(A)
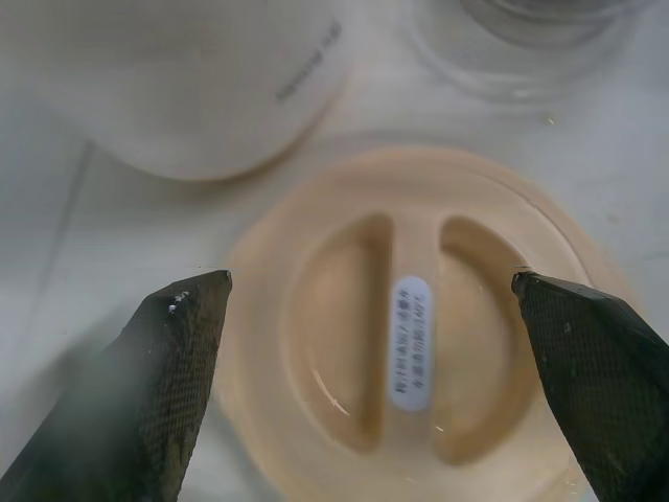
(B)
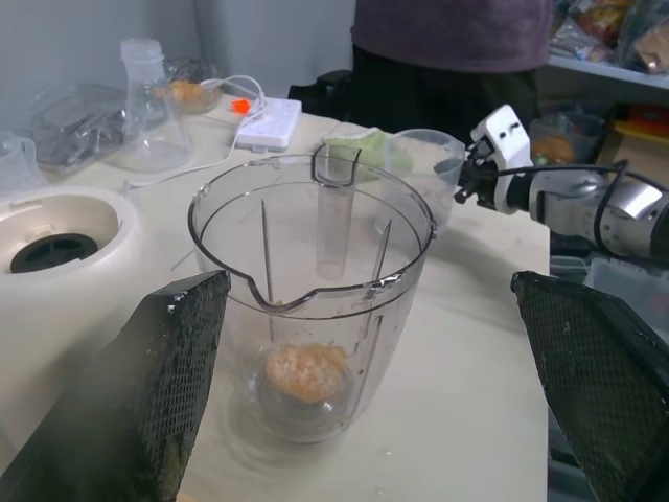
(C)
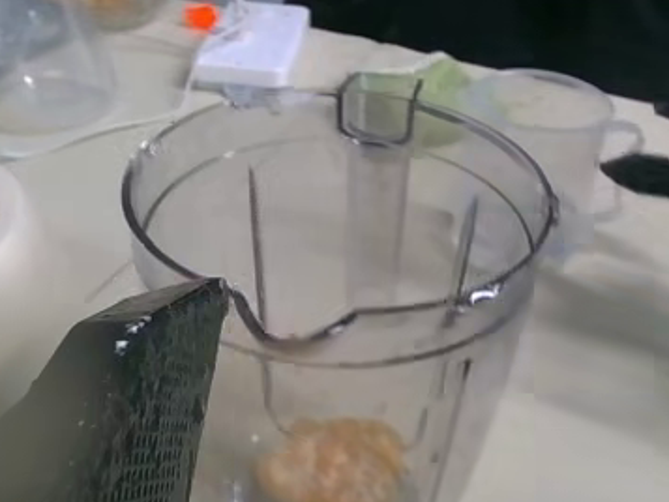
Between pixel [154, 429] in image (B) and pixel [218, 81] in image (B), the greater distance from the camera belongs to pixel [218, 81] in image (B).
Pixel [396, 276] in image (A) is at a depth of 5.1in.
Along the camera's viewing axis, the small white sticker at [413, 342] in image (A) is 4.8in out.
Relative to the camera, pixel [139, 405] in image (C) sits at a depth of 2.8in.
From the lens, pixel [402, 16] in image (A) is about 7.0in away.
